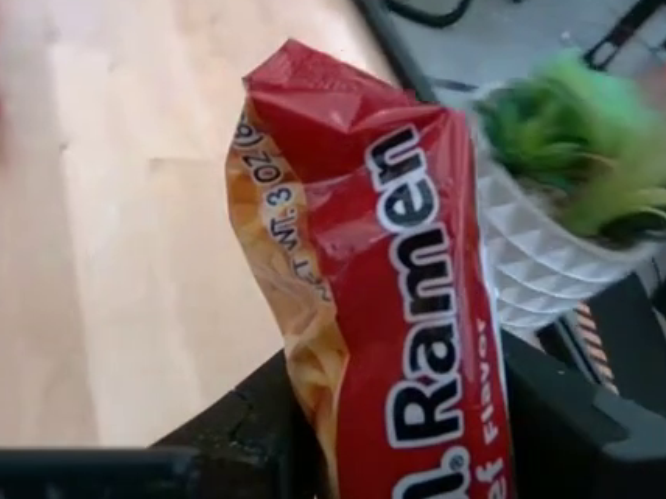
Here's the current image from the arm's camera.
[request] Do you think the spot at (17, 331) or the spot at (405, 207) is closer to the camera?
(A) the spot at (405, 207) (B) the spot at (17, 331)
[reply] A
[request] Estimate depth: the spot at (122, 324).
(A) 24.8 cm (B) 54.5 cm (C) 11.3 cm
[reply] A
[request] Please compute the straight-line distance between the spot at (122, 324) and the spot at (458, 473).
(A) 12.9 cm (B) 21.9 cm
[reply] B
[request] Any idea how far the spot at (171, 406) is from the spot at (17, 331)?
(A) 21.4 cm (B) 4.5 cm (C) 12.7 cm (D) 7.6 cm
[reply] D
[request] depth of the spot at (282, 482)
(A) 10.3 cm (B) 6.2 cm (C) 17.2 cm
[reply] B
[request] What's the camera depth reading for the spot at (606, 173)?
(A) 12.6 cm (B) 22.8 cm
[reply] B
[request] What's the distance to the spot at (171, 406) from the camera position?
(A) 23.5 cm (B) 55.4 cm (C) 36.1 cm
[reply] A
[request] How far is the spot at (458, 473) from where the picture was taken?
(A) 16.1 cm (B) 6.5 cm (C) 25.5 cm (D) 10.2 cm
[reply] B
